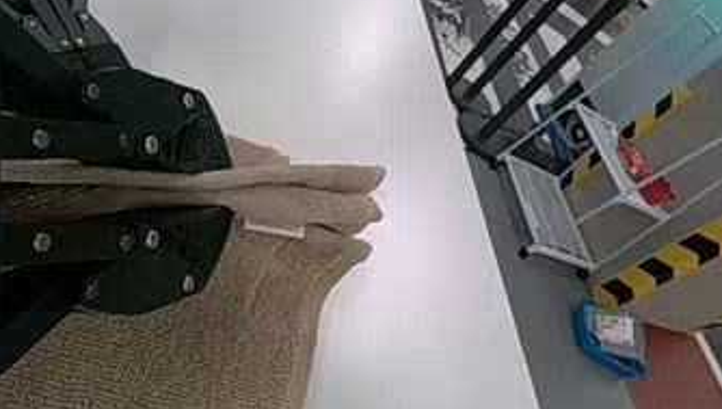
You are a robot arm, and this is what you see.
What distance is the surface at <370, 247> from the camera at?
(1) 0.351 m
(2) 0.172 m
(1) 0.351 m
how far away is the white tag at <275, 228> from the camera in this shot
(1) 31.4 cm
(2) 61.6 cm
(1) 31.4 cm
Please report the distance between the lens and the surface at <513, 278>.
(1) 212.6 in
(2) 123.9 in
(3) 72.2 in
(3) 72.2 in
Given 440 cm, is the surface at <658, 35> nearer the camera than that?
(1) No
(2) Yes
(2) Yes
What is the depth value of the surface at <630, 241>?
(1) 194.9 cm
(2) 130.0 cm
(1) 194.9 cm
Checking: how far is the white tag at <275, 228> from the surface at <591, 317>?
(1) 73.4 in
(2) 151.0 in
(1) 73.4 in
